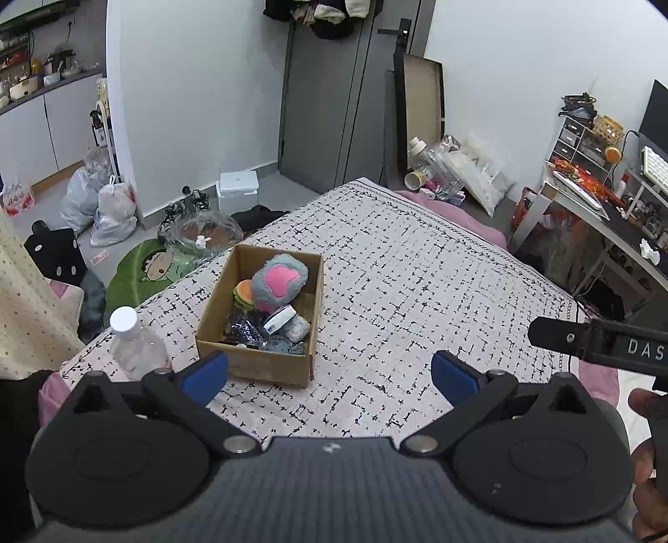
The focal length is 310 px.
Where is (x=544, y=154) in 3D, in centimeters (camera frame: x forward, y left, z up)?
(87.3, -78.1, 45.5)

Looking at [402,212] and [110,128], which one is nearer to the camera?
[402,212]

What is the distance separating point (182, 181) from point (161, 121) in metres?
0.334

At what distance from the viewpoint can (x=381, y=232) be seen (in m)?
0.710

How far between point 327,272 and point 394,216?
0.271 m

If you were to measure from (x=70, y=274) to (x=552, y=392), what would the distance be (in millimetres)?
1366

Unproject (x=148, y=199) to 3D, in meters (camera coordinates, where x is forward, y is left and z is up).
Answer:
(1.250, 0.863, 0.376)

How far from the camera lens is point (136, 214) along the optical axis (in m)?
1.275

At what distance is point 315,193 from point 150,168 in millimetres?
907

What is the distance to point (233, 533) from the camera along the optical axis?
0.035m

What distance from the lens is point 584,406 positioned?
61 millimetres

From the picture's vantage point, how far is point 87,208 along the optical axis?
1.132 metres

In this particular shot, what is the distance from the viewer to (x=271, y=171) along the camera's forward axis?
1798 mm

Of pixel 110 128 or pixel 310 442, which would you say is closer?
pixel 310 442

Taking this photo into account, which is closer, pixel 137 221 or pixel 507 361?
pixel 507 361

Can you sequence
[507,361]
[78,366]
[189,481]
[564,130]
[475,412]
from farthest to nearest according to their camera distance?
[564,130] > [507,361] > [78,366] > [475,412] > [189,481]

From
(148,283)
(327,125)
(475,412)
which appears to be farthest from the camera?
(327,125)

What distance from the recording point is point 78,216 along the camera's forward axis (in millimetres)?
1130

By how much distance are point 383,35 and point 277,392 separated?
1375 millimetres

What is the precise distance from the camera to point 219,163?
147.7cm

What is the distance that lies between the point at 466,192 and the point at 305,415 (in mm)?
921

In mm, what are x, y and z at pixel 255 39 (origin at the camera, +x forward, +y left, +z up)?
(1158, 371, 1173)

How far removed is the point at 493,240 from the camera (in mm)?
768
